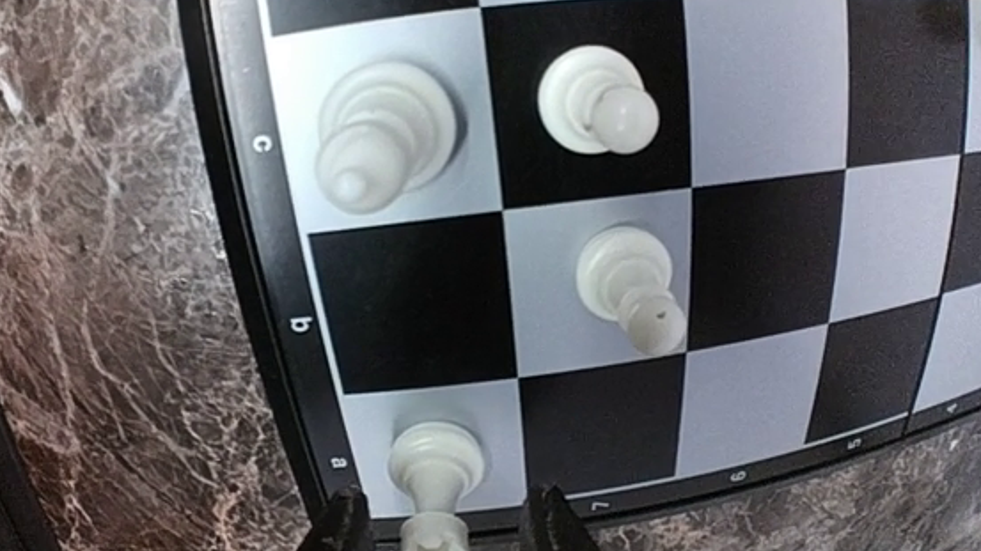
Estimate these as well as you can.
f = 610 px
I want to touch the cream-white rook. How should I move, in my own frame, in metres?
left by 0.003 / up by 0.003 / forward by 0.006

